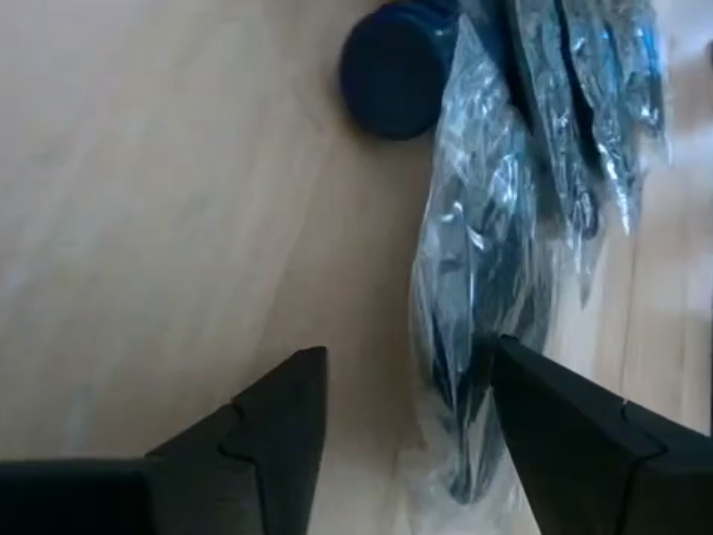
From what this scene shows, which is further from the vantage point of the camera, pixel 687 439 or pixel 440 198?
pixel 440 198

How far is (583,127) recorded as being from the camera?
0.15 m

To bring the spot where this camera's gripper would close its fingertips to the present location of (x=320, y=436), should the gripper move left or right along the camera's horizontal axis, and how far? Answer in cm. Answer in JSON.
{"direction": "left", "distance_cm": 1.8}

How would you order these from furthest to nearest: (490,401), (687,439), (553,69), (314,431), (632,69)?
(632,69) → (553,69) → (490,401) → (314,431) → (687,439)

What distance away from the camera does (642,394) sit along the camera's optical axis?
21.3 cm

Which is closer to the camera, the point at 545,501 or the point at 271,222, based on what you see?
the point at 545,501

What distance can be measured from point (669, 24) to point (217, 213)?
31.3cm

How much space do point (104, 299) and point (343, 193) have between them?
2.29 inches

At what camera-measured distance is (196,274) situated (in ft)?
0.31

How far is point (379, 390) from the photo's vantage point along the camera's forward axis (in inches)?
4.70

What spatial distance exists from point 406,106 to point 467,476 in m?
0.09

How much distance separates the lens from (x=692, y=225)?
0.28 m

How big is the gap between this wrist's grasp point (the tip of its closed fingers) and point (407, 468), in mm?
34

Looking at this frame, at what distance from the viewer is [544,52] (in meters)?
0.14

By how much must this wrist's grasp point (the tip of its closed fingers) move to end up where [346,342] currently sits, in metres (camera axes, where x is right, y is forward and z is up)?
(-0.014, 0.005, 0.002)

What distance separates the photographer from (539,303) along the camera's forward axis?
0.432 feet

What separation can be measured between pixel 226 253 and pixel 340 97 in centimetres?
5.1

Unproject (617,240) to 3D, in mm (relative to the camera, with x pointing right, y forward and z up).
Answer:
(115, 210, 12)

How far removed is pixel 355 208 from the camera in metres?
0.12

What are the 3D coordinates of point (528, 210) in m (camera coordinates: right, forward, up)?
(0.045, 0.125, 0.015)

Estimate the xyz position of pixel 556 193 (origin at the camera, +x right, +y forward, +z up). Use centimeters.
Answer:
(5.7, 13.7, 2.1)

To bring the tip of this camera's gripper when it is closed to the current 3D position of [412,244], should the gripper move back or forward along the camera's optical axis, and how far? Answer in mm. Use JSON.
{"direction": "forward", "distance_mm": 22}

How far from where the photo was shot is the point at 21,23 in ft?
0.26

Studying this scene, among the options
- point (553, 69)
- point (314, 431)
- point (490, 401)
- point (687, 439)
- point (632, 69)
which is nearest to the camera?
point (687, 439)

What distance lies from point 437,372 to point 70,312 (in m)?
0.07

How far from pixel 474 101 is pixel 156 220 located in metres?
0.08
